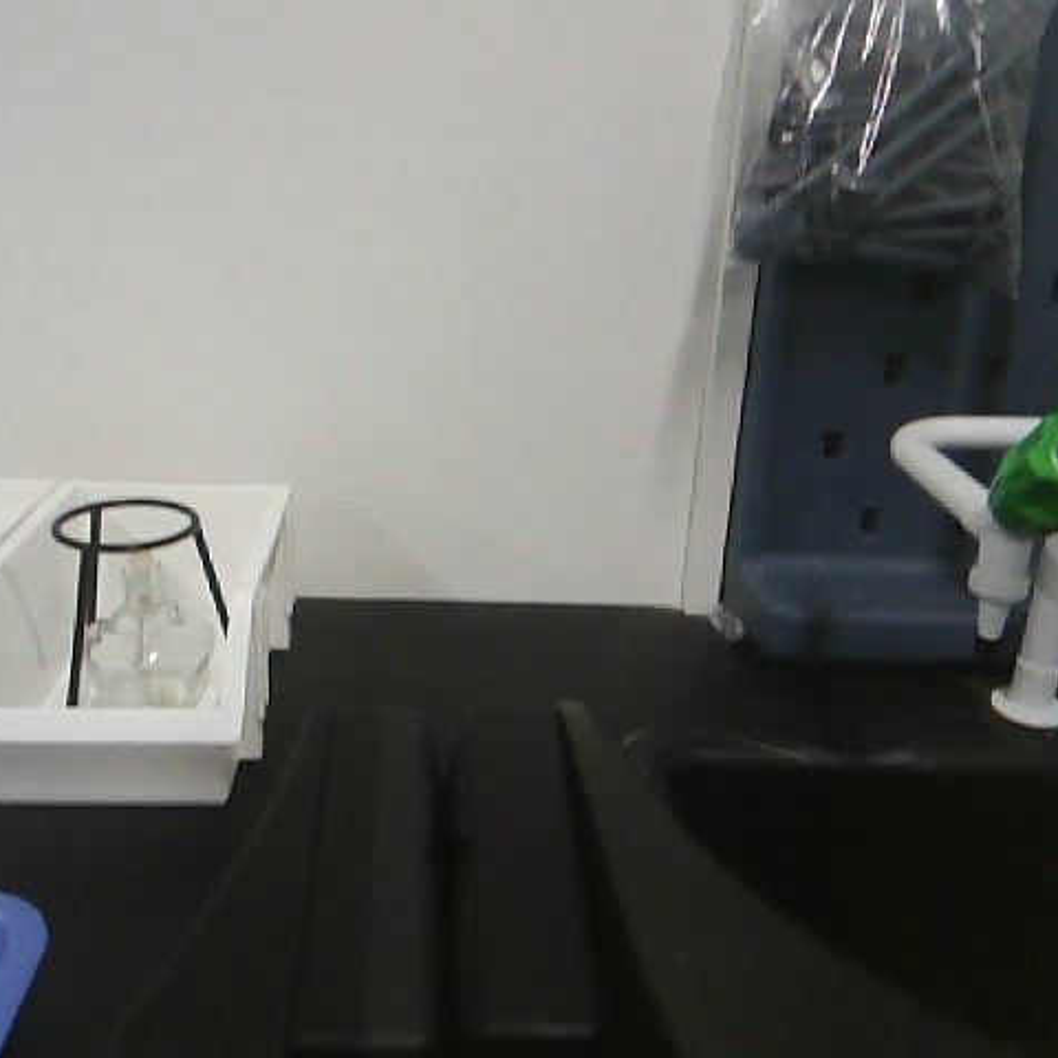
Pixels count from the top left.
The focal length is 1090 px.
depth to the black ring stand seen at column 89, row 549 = 58.7 centimetres
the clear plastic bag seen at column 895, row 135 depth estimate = 64.8 centimetres
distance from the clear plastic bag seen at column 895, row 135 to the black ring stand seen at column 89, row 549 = 51.9 centimetres
